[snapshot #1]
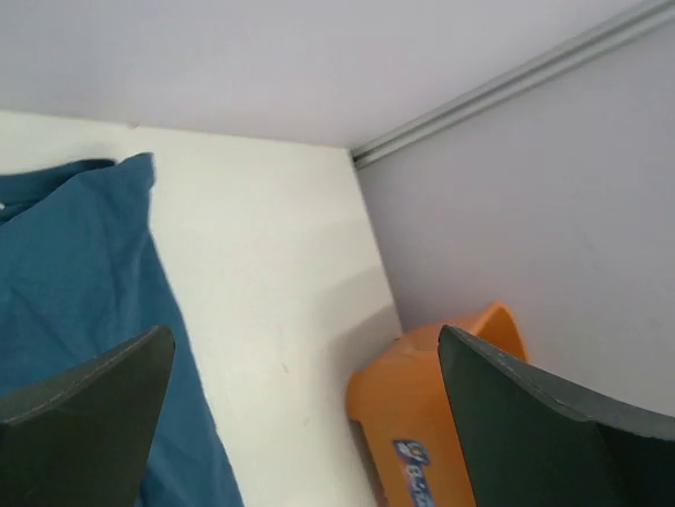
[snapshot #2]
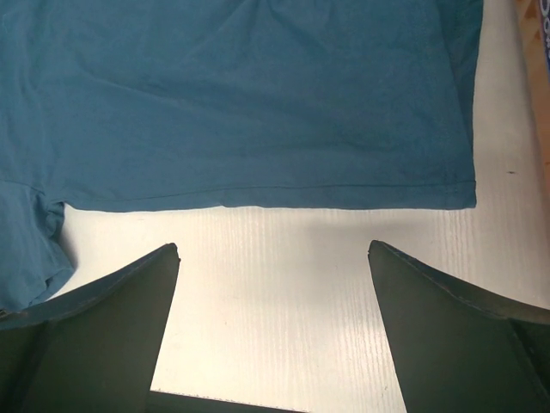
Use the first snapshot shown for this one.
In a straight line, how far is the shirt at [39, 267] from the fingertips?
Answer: Approximately 10.6 inches.
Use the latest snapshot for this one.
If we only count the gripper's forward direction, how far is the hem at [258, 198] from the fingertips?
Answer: About 4.4 inches, forward only.
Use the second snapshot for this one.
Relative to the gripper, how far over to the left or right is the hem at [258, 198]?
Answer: Close to 0.6 inches left.
